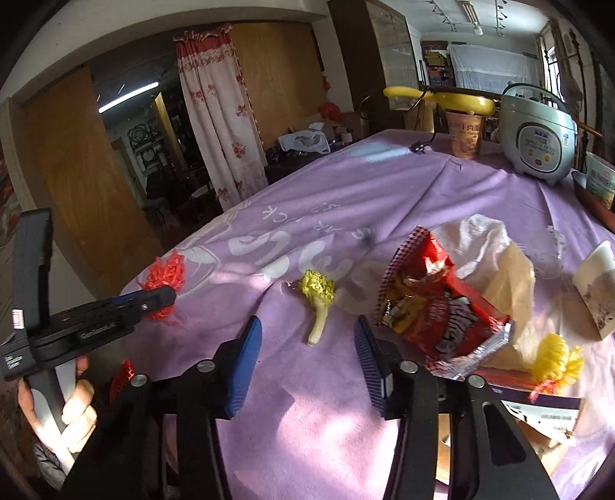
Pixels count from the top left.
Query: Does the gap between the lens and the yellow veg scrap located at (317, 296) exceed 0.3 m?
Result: no
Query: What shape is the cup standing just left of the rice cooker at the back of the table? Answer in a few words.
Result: Tapered cylinder, wider on top
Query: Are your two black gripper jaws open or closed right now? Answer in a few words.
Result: Open, spread apart
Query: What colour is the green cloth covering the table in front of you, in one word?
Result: Purple
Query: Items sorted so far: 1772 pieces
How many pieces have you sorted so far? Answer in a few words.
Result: 1772 pieces
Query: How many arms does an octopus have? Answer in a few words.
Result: Eight arms
